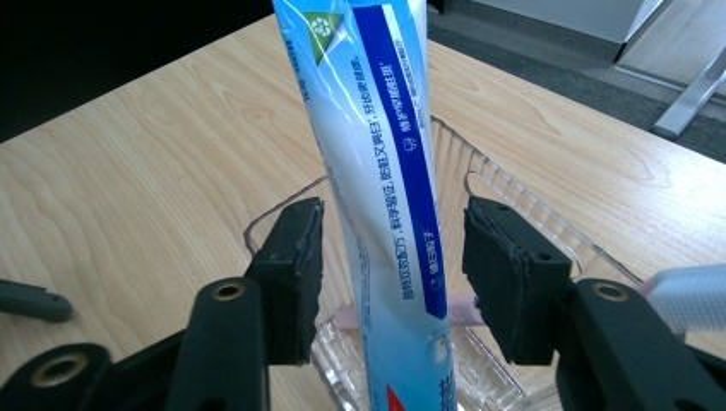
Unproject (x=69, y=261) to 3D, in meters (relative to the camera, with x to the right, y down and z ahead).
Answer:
(-0.213, 0.041, 0.269)

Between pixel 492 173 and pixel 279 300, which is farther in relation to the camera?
pixel 492 173

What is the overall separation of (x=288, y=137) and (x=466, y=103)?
0.163 metres

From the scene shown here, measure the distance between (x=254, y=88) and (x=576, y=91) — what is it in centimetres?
123.5

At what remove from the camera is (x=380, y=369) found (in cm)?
14.0

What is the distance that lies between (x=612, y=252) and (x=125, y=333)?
1.018 ft

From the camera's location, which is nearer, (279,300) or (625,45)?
(279,300)

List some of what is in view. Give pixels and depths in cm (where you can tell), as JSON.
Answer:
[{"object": "blue-and-white toothpaste tube", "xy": [386, 172], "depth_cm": 11.5}, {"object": "clear plastic container", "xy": [478, 362]}]

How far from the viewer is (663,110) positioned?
1158mm

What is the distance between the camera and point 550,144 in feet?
0.969

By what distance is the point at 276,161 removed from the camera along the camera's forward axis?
31.2cm

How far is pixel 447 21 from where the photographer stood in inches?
62.97

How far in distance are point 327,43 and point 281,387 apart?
0.586 ft

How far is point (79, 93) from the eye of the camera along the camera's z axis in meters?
0.516

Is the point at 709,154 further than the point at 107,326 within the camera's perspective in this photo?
Yes

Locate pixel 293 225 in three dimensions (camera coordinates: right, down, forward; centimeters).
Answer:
(-1.6, 0.5, 8.9)

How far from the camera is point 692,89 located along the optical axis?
115.7 centimetres

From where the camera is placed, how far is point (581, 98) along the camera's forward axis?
122.9 cm
